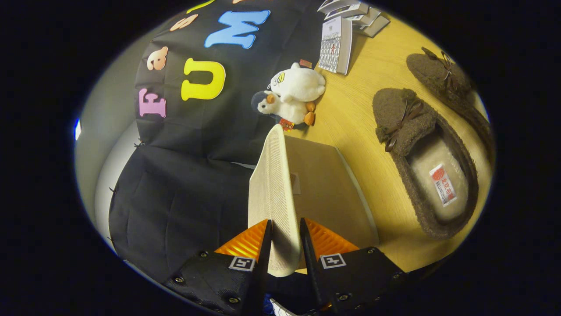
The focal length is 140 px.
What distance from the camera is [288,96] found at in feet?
1.395

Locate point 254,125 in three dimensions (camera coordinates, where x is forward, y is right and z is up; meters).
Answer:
(0.868, -0.191, 0.278)

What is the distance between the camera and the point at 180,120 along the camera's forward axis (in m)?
0.769

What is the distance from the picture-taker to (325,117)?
404mm

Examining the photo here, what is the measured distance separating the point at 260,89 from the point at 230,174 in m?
0.676

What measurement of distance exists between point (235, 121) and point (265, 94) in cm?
47.6

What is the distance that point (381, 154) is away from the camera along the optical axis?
0.211m

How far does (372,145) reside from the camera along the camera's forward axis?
0.775ft

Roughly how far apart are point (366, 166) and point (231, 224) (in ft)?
2.682

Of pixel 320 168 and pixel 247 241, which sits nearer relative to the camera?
pixel 247 241

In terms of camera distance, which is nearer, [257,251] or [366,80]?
[257,251]

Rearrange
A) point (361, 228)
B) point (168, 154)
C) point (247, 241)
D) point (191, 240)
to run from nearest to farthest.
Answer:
point (247, 241)
point (361, 228)
point (191, 240)
point (168, 154)

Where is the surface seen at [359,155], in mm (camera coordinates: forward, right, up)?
(267, 154, 19)

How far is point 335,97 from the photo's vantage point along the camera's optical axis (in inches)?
14.05

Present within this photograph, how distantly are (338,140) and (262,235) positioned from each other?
0.315 meters

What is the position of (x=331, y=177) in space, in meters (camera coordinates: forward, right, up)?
(0.240, 0.082, -0.027)

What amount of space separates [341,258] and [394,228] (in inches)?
6.85

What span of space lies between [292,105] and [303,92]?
0.064 meters

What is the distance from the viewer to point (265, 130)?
901 millimetres

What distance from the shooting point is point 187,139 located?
89.6cm

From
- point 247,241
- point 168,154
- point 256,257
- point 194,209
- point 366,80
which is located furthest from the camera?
point 168,154

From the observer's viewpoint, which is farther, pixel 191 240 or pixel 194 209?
pixel 194 209

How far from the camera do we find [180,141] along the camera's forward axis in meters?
0.902
